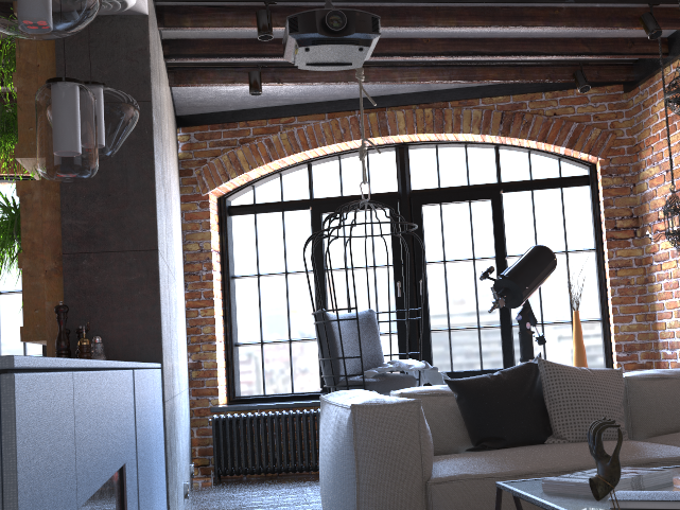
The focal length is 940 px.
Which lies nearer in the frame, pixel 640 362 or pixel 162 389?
pixel 162 389

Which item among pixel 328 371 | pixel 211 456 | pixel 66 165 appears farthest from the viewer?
pixel 211 456

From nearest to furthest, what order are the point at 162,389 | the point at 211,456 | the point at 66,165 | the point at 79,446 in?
the point at 79,446 < the point at 66,165 < the point at 162,389 < the point at 211,456

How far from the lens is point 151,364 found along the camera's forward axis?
3.58 meters

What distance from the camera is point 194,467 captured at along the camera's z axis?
6.98 metres

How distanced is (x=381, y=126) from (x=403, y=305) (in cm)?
135

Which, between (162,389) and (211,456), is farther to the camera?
(211,456)

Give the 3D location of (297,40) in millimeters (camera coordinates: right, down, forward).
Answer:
(-183, -930, 4122)

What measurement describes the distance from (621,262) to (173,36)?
3388 mm

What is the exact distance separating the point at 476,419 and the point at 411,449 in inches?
26.5

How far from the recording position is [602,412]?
12.9 ft

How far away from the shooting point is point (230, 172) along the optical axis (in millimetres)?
7115

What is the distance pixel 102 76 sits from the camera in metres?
4.27

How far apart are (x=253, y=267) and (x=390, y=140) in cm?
3820

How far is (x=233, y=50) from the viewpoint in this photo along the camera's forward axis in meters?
5.59

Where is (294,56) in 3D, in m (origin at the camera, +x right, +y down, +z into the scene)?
(-0.21, -0.91, 4.36)

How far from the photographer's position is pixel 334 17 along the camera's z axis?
4.09m

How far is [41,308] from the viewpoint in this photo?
427cm

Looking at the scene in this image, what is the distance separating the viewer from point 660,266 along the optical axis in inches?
247

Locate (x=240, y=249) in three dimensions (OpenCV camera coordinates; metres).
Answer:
(-4.72, -0.24, 45.03)

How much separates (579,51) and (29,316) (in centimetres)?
365

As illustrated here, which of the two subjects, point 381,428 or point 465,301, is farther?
point 465,301

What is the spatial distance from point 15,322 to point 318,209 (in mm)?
38206
